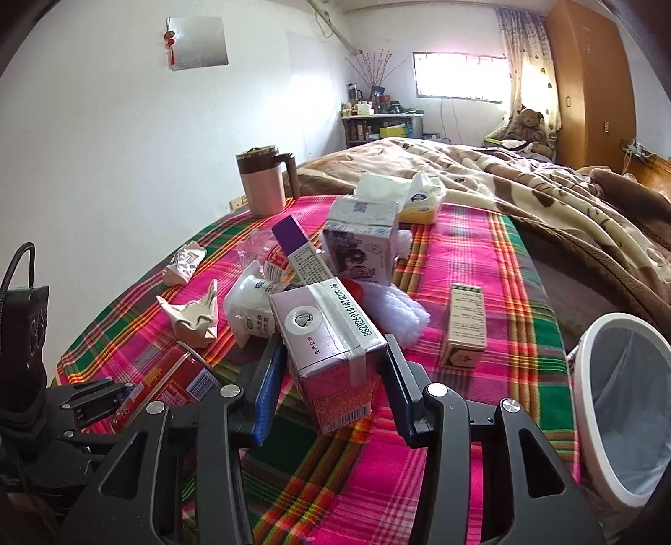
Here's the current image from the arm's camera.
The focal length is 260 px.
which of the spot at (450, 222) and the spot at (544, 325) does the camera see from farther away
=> the spot at (450, 222)
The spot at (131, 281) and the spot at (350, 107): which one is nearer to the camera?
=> the spot at (131, 281)
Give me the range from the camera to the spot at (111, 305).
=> 299 mm
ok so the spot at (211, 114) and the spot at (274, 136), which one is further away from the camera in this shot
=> the spot at (274, 136)
